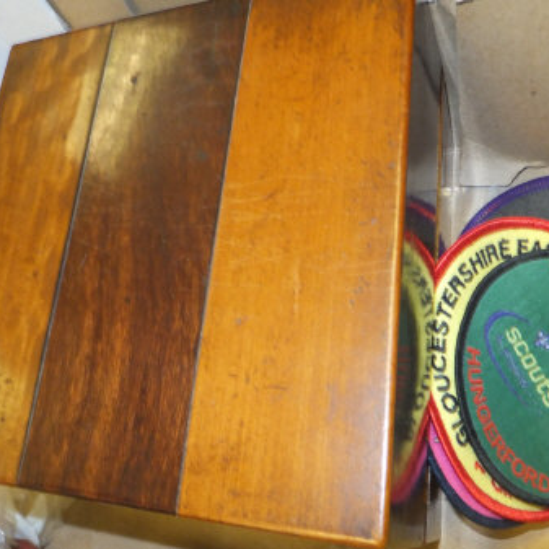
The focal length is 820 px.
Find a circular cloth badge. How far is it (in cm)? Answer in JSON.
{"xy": [445, 342], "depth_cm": 29.4}
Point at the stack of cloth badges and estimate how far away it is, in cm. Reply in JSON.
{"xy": [548, 347], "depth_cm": 27.9}
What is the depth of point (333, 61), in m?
0.244
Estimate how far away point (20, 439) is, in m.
0.253
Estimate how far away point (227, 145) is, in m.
0.251
